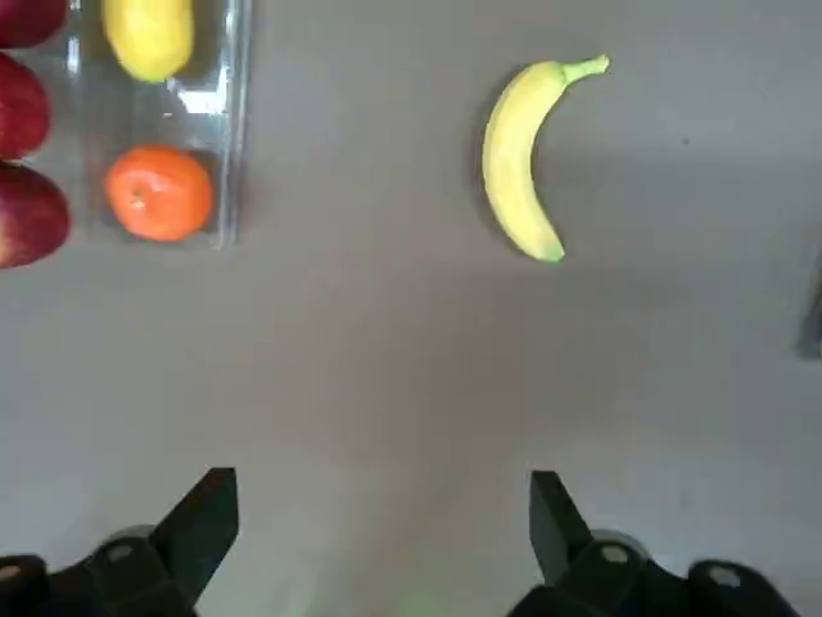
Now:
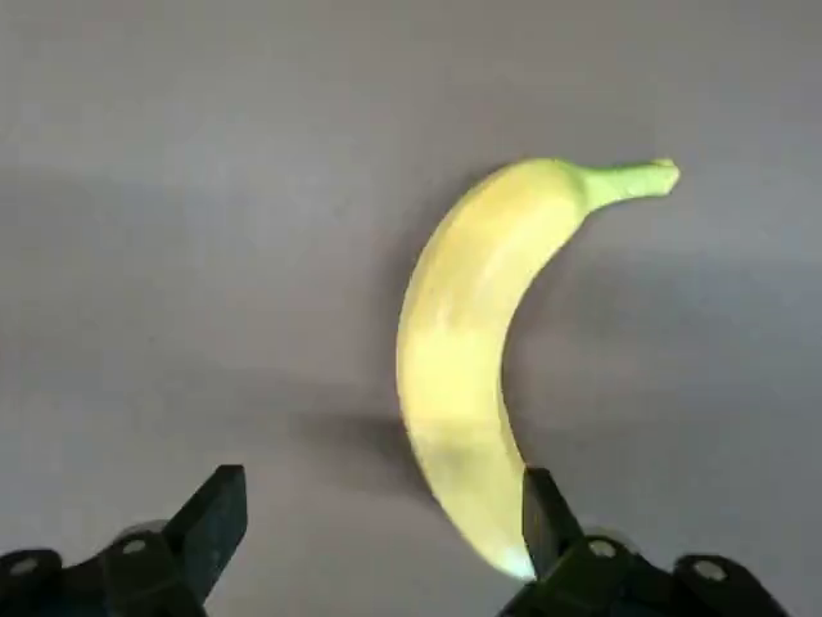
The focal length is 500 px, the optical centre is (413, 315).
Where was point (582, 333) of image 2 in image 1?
[567, 144]
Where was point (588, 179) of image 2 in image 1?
[566, 68]
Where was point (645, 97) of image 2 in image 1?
[592, 24]
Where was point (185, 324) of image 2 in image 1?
[379, 159]
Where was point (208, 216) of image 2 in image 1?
[388, 104]
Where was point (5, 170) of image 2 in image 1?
[288, 91]
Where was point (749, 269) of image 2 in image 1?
[643, 104]
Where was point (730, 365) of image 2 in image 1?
[636, 153]
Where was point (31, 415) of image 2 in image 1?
[306, 214]
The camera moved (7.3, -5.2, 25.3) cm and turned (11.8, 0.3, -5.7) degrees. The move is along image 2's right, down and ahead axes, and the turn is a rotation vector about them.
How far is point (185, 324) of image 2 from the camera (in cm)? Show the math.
Match in image 1: (379, 159)
Lens distortion: small
Corrected for the turn = (379, 159) rotated by (-11.8, -0.3, 5.7) degrees = (388, 264)
Parallax in x = 388 - 185 = 203 px
Pixels from centre = 388 - 413 = -25 px
Depth = (focal length * move right - pixels from centre * move ahead) / parallax = (500 * 7.3 - (-25) * 25.3) / 203 = (3650 - (-632.5)) / 203 = 4282.5 / 203 = 21.1 cm
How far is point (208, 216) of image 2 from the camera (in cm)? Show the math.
Match in image 1: (388, 104)
Lens distortion: small
Corrected for the turn = (388, 104) rotated by (-11.8, -0.3, 5.7) degrees = (402, 215)
Parallax in x = 402 - 208 = 194 px
Pixels from centre = 402 - 413 = -11 px
Depth = (focal length * move right - pixels from centre * move ahead) / parallax = (500 * 7.3 - (-11) * 25.3) / 194 = (3650 - (-278.3)) / 194 = 3928.3 / 194 = 20.2 cm
